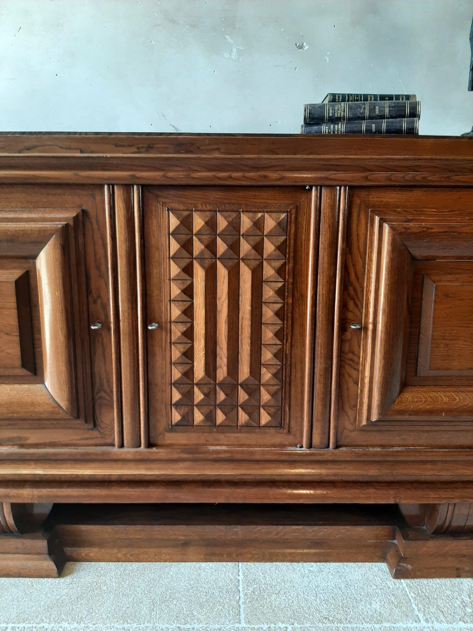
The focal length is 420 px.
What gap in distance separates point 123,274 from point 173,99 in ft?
1.90

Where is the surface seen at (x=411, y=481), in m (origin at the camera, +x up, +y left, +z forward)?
(-0.29, -0.30, 0.71)

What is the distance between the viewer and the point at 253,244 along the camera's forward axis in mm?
647

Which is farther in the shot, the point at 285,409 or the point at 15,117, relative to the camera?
the point at 15,117

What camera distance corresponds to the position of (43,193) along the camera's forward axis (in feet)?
2.10

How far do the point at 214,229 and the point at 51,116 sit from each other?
2.15ft

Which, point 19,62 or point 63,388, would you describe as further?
point 19,62

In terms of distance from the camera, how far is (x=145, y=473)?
70 centimetres

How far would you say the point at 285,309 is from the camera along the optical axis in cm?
67

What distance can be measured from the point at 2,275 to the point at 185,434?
1.27 feet

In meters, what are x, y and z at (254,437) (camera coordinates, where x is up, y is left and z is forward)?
(-0.21, -0.03, 0.70)

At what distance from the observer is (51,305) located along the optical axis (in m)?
0.65

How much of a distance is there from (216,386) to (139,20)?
35.1 inches

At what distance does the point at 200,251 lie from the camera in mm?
649

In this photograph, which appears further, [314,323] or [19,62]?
[19,62]

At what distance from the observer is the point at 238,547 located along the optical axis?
77 centimetres

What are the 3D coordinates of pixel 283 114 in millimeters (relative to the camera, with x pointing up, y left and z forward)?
(492, -115, 1016)

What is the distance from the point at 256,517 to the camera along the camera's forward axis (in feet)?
2.56

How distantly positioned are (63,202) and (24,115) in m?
0.55

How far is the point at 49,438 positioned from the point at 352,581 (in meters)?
0.58

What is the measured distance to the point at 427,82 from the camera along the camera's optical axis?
1018 millimetres
